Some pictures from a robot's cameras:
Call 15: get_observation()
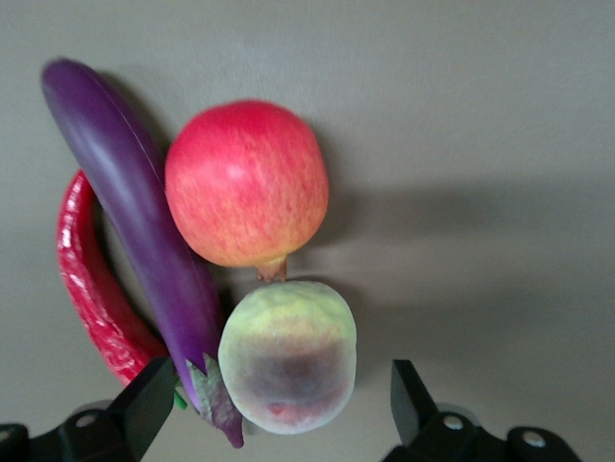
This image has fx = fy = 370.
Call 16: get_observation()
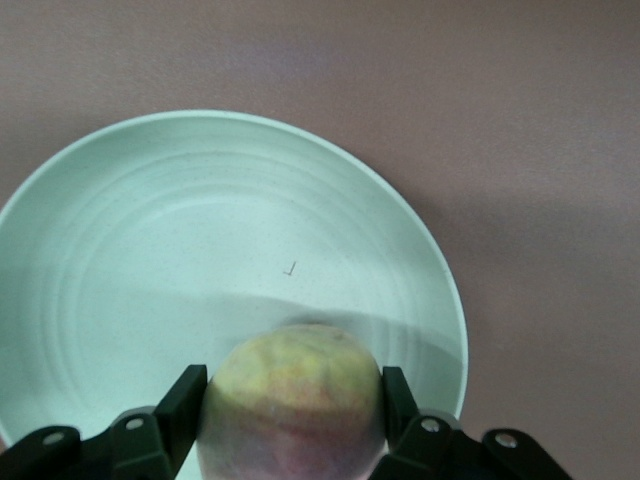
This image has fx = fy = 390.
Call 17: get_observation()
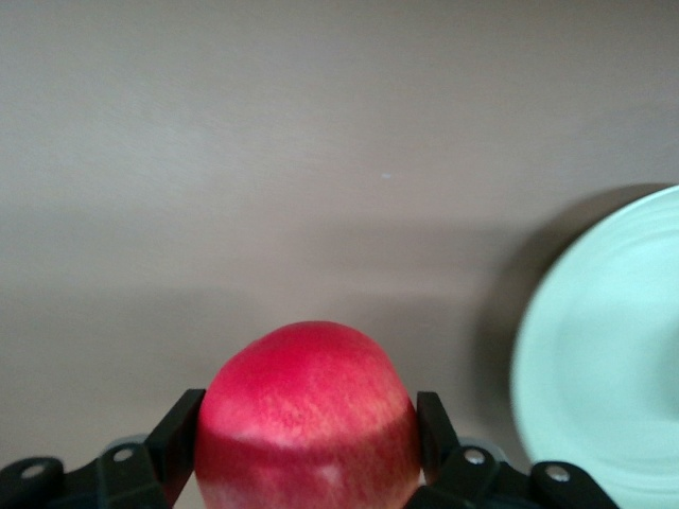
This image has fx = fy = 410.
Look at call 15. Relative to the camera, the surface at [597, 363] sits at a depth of eight inches.
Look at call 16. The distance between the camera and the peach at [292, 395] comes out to five inches.
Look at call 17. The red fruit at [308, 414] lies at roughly five inches from the camera.
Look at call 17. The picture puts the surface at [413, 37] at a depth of nine inches.
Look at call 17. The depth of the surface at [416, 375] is eleven inches.
